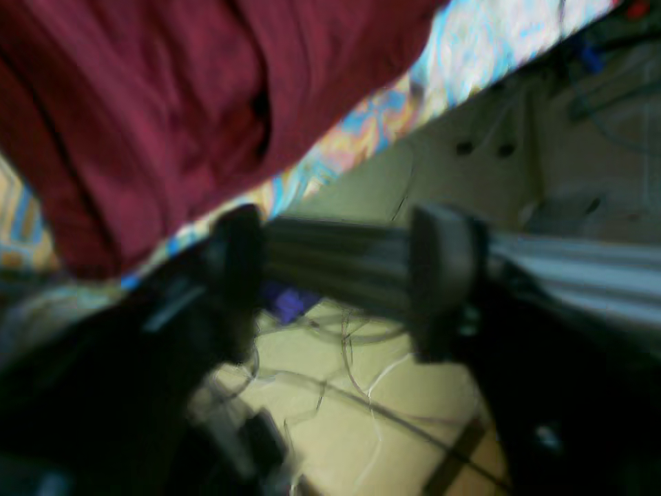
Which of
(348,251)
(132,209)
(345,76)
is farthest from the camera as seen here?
(348,251)

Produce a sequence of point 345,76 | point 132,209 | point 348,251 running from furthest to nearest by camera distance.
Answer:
1. point 348,251
2. point 345,76
3. point 132,209

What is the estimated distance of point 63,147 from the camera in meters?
0.117

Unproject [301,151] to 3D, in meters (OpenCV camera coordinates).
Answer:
(-0.013, -0.045, 0.176)

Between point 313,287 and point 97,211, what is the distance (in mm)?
243

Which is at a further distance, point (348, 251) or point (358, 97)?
point (348, 251)

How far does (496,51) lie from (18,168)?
337mm

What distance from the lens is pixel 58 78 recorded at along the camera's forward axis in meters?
0.110

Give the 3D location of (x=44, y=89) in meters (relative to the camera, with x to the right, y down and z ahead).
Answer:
(-0.082, -0.046, 0.111)

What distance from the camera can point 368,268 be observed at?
0.964ft

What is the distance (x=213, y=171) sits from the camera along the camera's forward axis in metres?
0.146

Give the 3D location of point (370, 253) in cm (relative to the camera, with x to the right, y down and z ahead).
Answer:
(3.2, 0.4, 30.1)

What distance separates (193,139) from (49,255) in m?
0.063

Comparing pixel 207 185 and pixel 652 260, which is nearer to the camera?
pixel 207 185

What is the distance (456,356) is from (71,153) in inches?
4.94

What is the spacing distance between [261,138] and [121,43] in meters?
0.055

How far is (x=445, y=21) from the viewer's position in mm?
263

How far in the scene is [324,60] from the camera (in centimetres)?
16.0

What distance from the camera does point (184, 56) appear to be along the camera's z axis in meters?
0.126

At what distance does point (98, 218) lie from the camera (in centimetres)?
12.4

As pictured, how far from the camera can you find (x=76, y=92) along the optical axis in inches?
4.40

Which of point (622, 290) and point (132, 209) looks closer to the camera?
point (132, 209)

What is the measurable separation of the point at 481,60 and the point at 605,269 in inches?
7.58
